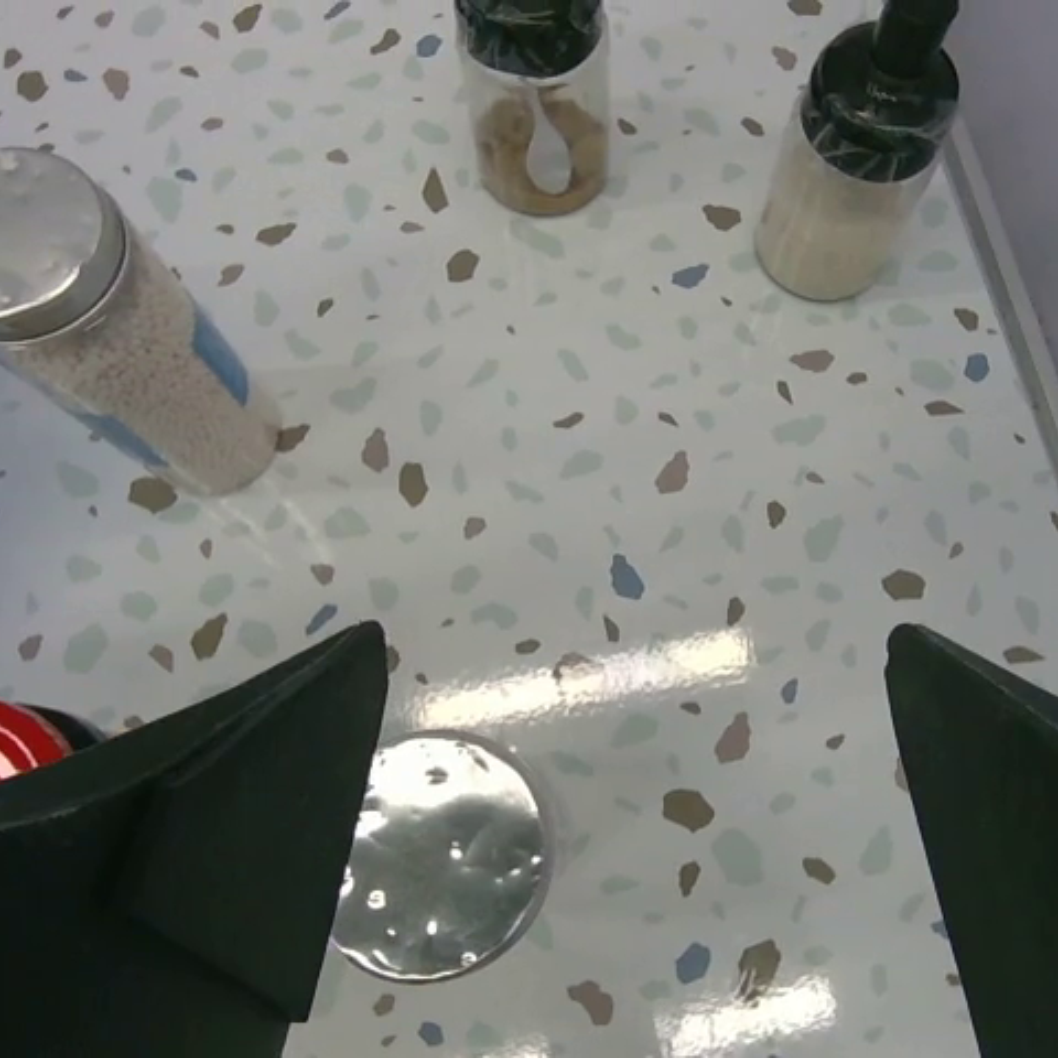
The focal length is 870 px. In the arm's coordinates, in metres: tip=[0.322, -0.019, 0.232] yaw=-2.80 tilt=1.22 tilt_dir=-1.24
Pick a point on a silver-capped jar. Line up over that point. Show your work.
Silver-capped jar: at (36, 265)
Going straight down, the gripper lands at: (618, 764)
Gap right in the image ≈ -0.167 m
Gap up in the image ≈ 0.120 m
Image right, in the arm's axes = (cos(yaw), sin(yaw)) = (cos(-2.80), sin(-2.80)) = (-0.942, -0.335)
Image up, in the arm's axes = (-sin(yaw), cos(yaw)) = (0.335, -0.942)
Move = gap right * image right + gap up * image up = -0.167 * (-0.942, -0.335) + 0.120 * (0.335, -0.942) = (0.198, -0.057) m
Goal = tip + move = (0.322, -0.019) + (0.198, -0.057) = (0.520, -0.076) m
Length of the move = sqrt(0.198^2 + (-0.057)^2) = 0.206 m
Already lined up (within 0.02 m)? 0.206 >= 0.02, so no
